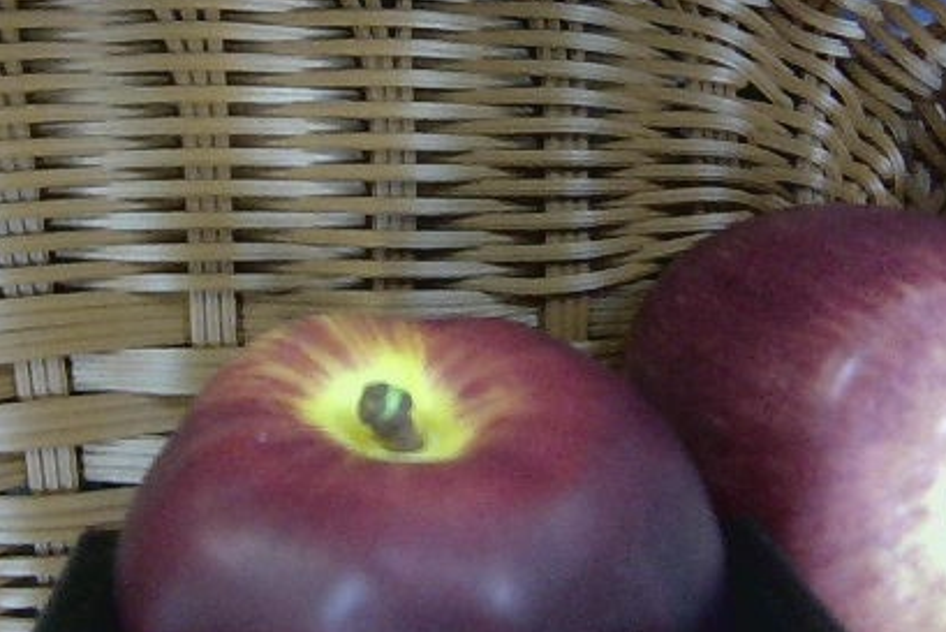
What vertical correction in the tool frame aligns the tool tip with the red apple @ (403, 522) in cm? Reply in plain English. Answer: 2.2 centimetres up in the tool frame.
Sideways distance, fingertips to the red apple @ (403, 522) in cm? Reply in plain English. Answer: 0.4 centimetres left, more or less.
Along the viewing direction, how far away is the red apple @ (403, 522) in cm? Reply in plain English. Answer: The red apple @ (403, 522) sits about 12.2 centimetres away.
